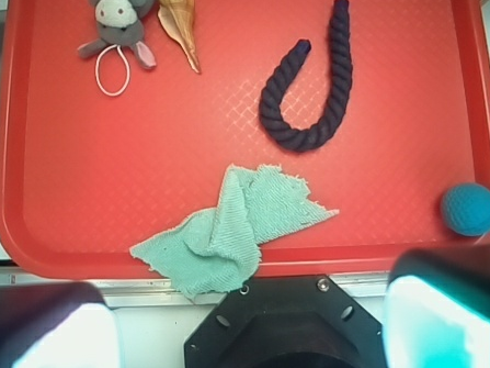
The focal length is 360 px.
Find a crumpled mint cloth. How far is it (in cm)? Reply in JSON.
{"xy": [232, 229], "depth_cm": 26.9}
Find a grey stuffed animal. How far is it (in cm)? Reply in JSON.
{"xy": [122, 11], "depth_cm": 27.3}
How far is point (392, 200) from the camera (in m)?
0.29
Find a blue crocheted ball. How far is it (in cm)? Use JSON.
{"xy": [469, 209], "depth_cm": 26.7}
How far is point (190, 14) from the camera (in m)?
0.29
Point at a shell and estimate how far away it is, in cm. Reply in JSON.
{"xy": [179, 17], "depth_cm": 28.3}
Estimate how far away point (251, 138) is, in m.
0.29
